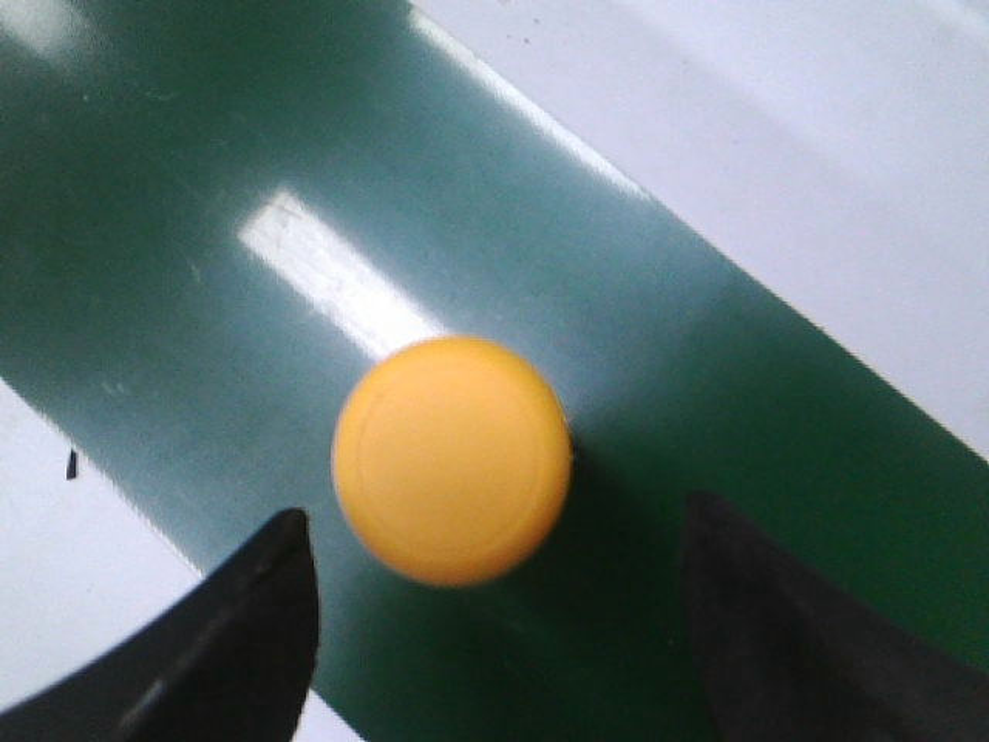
> Distance the end effector must still advance to come level with the yellow button at (452, 458)?
around 9 mm
> Using the camera on my hand, how far up or down is the yellow button at (452, 458) from where I point?
13 mm up
